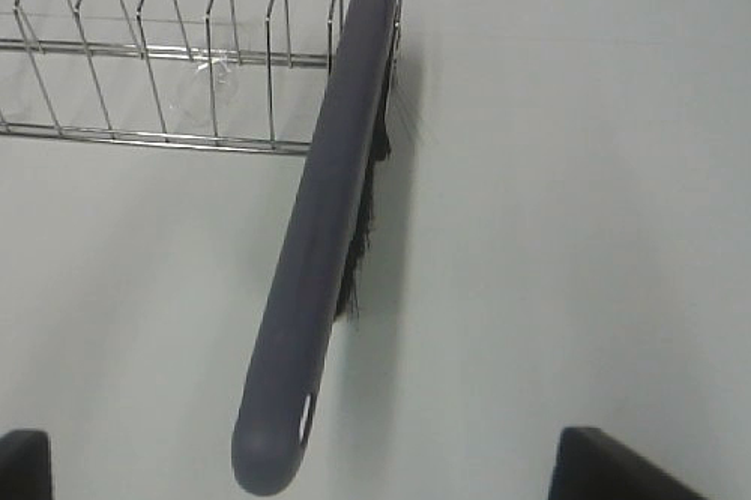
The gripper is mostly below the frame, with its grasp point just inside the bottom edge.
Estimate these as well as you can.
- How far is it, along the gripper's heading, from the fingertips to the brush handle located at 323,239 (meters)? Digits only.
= 0.212
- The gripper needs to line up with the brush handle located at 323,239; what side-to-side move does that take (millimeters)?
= 14 right
